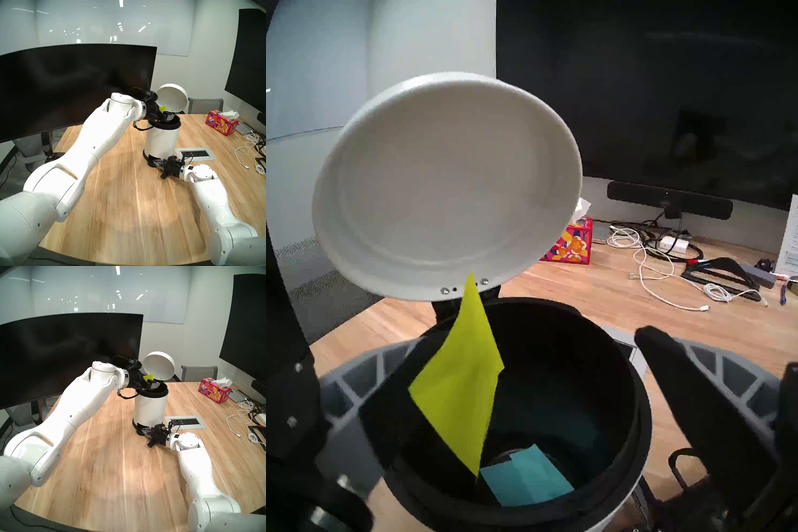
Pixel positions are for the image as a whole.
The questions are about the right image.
Is the surface at (609, 350) further away from the camera than the teal sheet at (524, 480)?
No.

From this vantage point, how far off is the surface at (659, 17)?
Its depth is about 67.9 centimeters.

closest to cam between the surface at (671, 381) and the round white domed lid at (446, 186)?
The surface at (671, 381).

Guess how far the surface at (405, 294) is from the lens.
Its depth is about 20.4 centimeters.

Compared with the surface at (631, 176), is the surface at (530, 191) closer to the camera?
Yes.

Is the surface at (436, 107) more than 6 centimeters from where the picture was taken?
Yes.

How far apart, point to point, are the surface at (631, 176) and the round white domed lid at (446, 186)?
The distance is about 95.2 centimeters.

